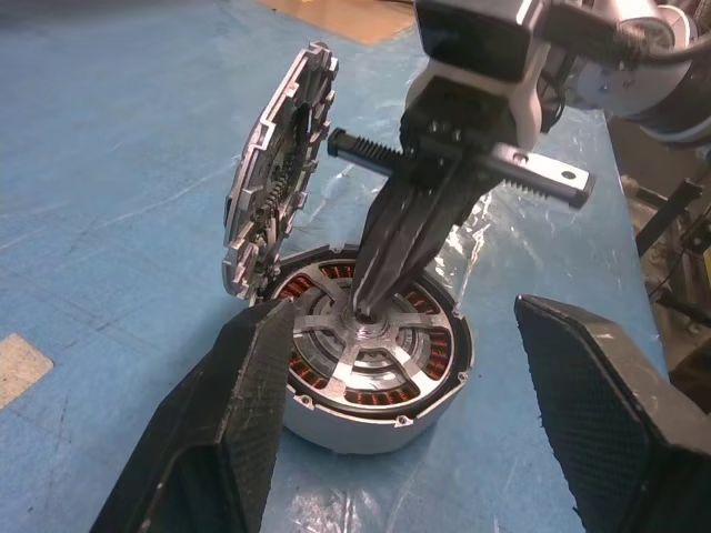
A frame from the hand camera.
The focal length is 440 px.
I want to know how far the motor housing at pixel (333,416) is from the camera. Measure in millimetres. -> 148
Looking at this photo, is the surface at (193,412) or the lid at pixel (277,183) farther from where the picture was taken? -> lid at pixel (277,183)
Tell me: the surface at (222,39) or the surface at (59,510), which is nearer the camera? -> surface at (59,510)
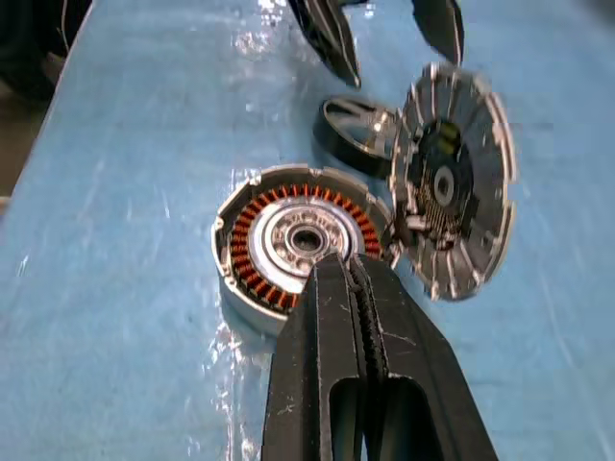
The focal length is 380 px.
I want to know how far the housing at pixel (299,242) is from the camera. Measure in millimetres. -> 193
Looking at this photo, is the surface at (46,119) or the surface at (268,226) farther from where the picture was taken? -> surface at (46,119)
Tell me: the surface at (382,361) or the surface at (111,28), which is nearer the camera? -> surface at (382,361)
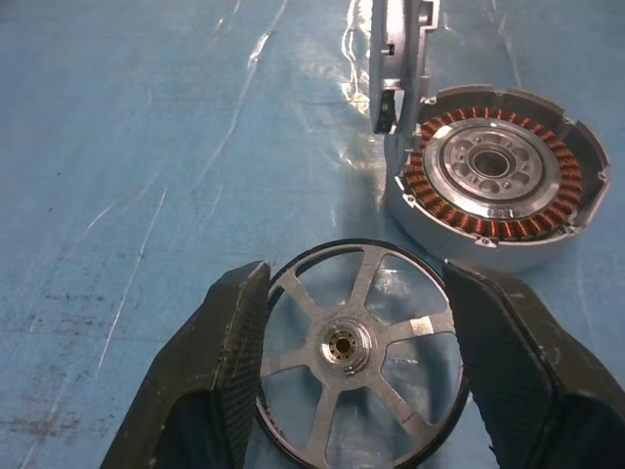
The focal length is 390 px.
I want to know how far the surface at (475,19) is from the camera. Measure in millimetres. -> 284
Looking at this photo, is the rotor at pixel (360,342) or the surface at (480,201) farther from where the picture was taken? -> surface at (480,201)
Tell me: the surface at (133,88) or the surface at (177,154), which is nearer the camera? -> surface at (177,154)
